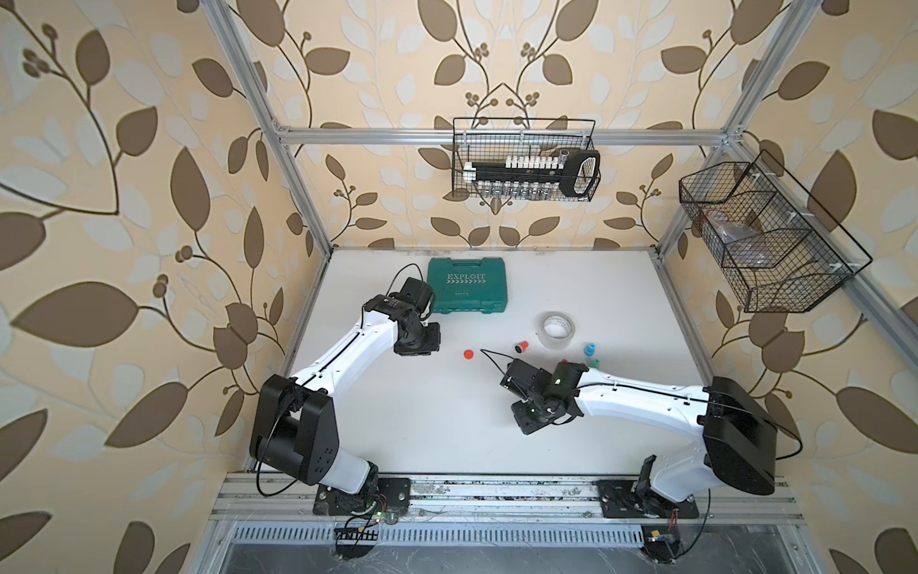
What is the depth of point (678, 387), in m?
0.49
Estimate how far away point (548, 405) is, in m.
0.59
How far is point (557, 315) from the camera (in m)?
1.01
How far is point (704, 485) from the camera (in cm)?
54.2
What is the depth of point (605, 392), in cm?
53.7
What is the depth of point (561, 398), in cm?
57.1
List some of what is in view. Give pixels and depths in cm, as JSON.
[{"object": "aluminium base rail", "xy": [610, 508], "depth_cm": 74.2}, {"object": "clear tape roll", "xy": [557, 330], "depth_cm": 101.6}]
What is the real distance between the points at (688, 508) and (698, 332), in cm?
52.5
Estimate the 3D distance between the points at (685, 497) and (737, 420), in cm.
21.8
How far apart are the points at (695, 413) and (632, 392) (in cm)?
8.3
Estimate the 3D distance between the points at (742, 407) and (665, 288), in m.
0.76
